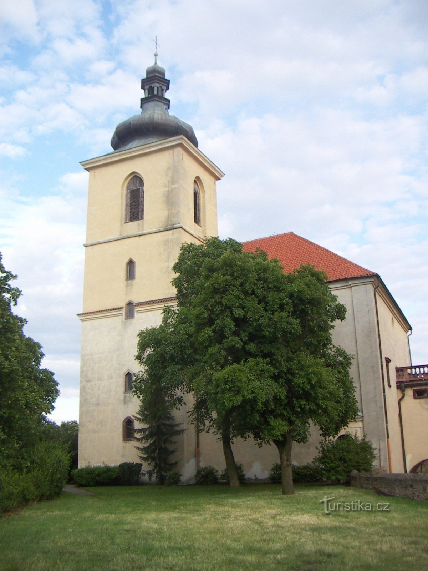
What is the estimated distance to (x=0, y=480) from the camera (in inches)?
513

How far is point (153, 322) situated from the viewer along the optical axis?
28438 millimetres

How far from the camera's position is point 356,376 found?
974 inches

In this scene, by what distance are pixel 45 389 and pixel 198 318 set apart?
5582 millimetres

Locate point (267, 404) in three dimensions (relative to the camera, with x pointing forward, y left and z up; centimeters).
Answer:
(1738, -165, -365)

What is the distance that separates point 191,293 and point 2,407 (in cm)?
893

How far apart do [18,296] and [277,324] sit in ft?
25.4

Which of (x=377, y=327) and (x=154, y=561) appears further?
(x=377, y=327)

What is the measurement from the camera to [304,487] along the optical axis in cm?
2028

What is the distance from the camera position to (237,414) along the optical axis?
17.6m

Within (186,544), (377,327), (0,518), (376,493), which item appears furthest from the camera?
(377,327)

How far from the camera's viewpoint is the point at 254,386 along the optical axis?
1655cm

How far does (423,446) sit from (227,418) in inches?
496

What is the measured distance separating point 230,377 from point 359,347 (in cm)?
1024

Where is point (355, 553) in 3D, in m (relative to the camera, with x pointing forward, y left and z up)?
(8.61, -2.16, -4.08)

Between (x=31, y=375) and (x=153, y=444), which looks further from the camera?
(x=153, y=444)

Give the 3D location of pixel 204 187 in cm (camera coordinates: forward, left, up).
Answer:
(3356, 56, 582)

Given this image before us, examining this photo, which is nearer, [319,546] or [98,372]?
[319,546]

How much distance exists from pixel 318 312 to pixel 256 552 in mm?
10889

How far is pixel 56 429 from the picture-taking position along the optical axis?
41.5 metres

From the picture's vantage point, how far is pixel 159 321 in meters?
28.3

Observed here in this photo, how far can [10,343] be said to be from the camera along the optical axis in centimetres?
1548

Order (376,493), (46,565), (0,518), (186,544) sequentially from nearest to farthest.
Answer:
(46,565) < (186,544) < (0,518) < (376,493)
